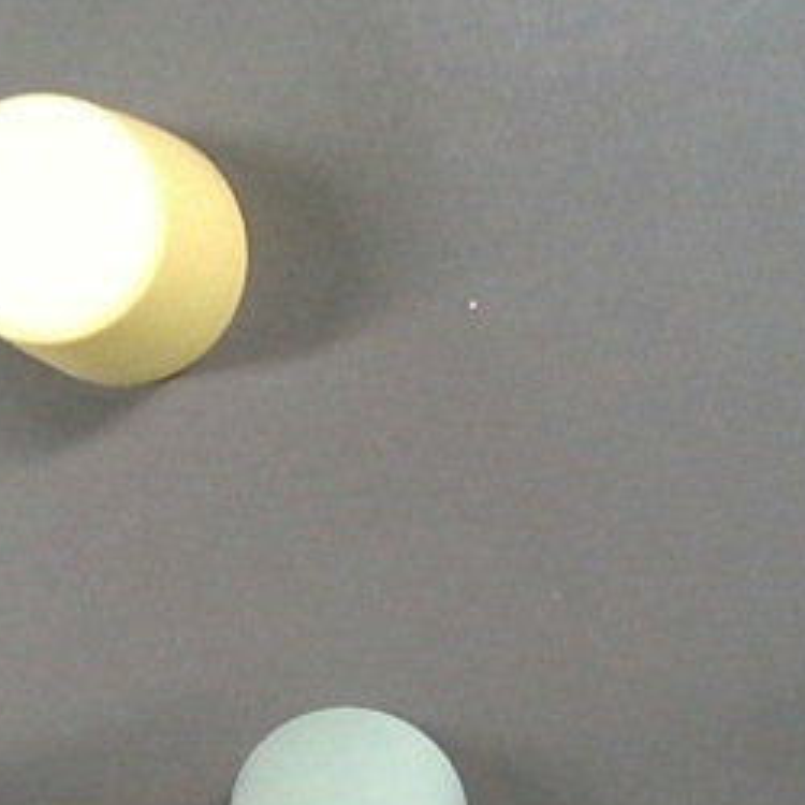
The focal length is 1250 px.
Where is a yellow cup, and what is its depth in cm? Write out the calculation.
Pixel: (85, 230)
Endpoints: (27, 352), (141, 125)
Size in the image = √((141 - 27)² + (352 - 125)²) = 254 px
Physical size ≈ 6.0 cm
Depth = focal length · physical size / size in the image = 1250 · 6.0 / 254 = 29.5 cm
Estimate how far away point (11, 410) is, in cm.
37.7
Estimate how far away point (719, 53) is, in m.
0.353
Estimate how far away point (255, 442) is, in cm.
37.6
